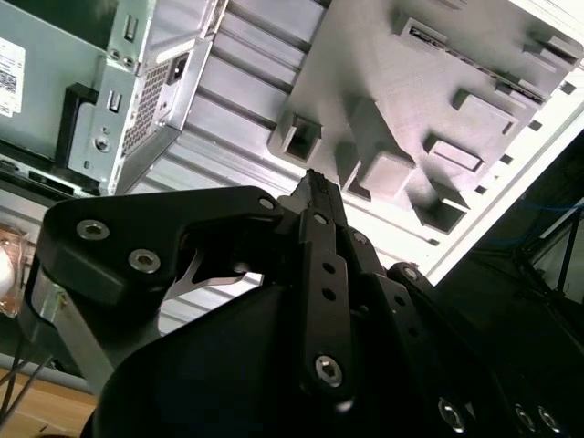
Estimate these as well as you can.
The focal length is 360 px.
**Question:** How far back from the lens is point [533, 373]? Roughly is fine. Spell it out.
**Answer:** one hundred seventy-four centimetres

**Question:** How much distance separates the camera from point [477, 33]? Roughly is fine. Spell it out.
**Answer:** thirty centimetres

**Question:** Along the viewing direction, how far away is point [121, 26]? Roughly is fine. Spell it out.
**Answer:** seventeen centimetres

